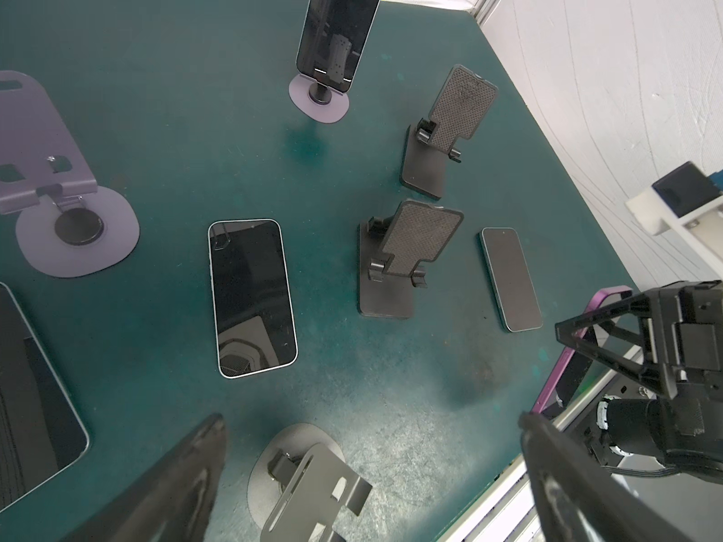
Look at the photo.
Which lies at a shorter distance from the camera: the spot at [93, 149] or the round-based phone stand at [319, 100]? The spot at [93, 149]
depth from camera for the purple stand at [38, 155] 222 mm
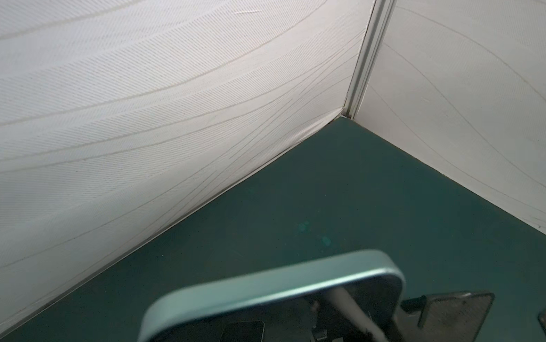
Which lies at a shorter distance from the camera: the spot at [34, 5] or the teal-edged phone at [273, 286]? The teal-edged phone at [273, 286]
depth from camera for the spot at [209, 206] 402 mm
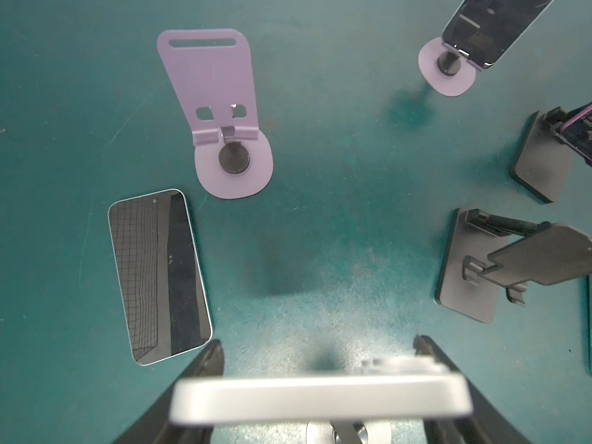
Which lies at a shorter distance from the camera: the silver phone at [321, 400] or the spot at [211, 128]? The silver phone at [321, 400]
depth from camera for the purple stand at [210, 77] 187 mm
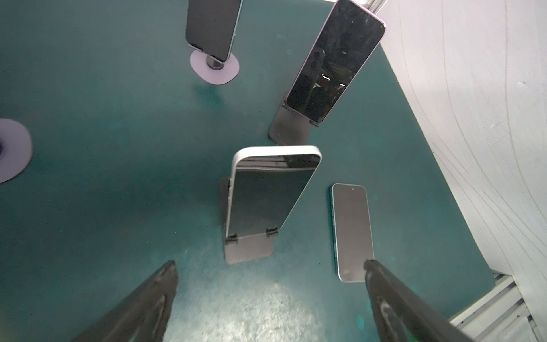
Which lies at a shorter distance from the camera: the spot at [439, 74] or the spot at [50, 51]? The spot at [50, 51]
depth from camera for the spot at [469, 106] 425 mm
